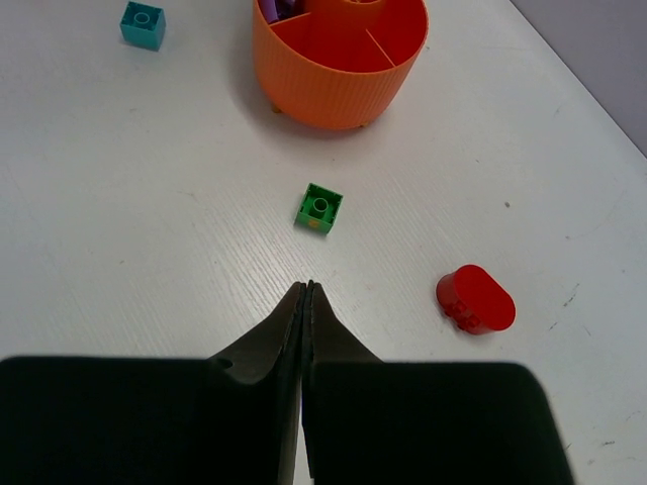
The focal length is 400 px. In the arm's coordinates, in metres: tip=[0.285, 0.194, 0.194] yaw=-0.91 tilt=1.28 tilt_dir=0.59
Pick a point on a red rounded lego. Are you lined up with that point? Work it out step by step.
Red rounded lego: pixel (475, 299)
Spot straight below the gripper: (265, 353)
Offset right in the picture ≈ 0.169 m
Offset up in the picture ≈ 0.046 m
Picture right, in the arm's axes = (cos(yaw), sin(yaw)) = (cos(-0.91), sin(-0.91)) = (0.614, -0.790)
Picture up, in the arm's axes = (-sin(yaw), cos(yaw)) = (0.790, 0.614)
Move = offset right · picture right + offset up · picture up = 0.169 · (0.614, -0.790) + 0.046 · (0.790, 0.614) = (0.140, -0.105) m
Target = tip + move = (0.285, 0.194) + (0.140, -0.105) = (0.425, 0.089) m
Distance to move = √(0.140² + (-0.105)²) = 0.175 m
Lined up (within 0.02 m)? 0.175 ≥ 0.02, so no
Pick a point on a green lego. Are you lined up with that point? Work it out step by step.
Green lego: pixel (320, 209)
Spot straight below the gripper: (265, 353)
Offset right in the picture ≈ 0.040 m
Offset up in the picture ≈ 0.125 m
Picture right, in the arm's axes = (cos(yaw), sin(yaw)) = (cos(-0.91), sin(-0.91)) = (0.614, -0.790)
Picture up, in the arm's axes = (-sin(yaw), cos(yaw)) = (0.790, 0.614)
Move = offset right · picture right + offset up · picture up = 0.040 · (0.614, -0.790) + 0.125 · (0.790, 0.614) = (0.123, 0.045) m
Target = tip + move = (0.285, 0.194) + (0.123, 0.045) = (0.408, 0.239) m
Distance to move = √(0.123² + 0.045²) = 0.131 m
Lined up (within 0.02 m)? 0.131 ≥ 0.02, so no
